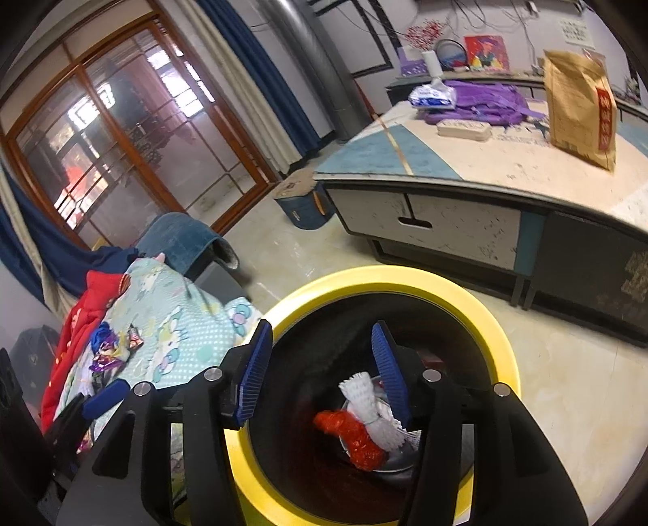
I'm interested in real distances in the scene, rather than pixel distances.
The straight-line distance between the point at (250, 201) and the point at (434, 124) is 176 centimetres.
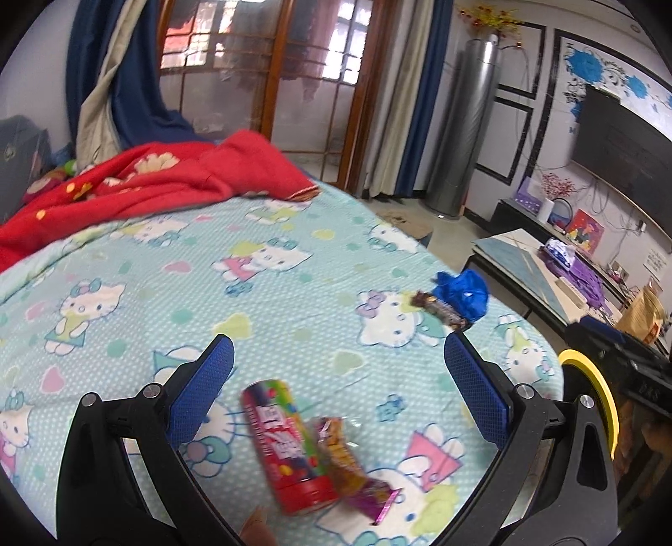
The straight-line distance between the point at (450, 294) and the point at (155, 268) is 36 centimetres.
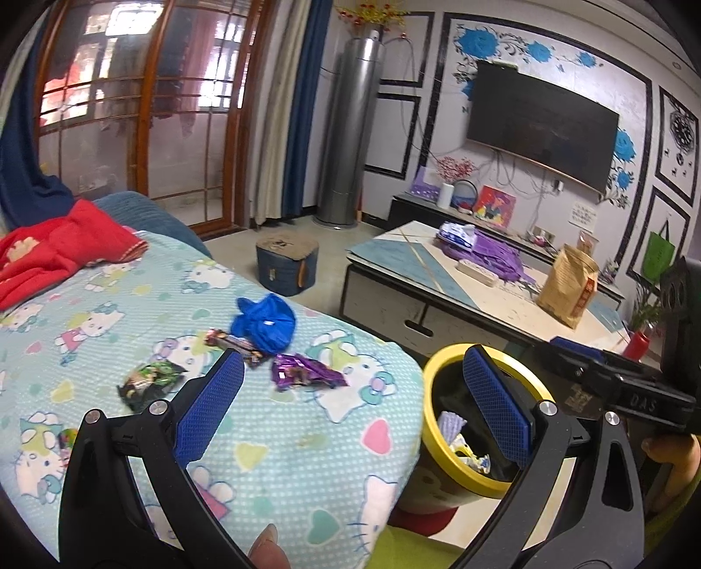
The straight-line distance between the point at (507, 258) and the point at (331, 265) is 108 centimetres.
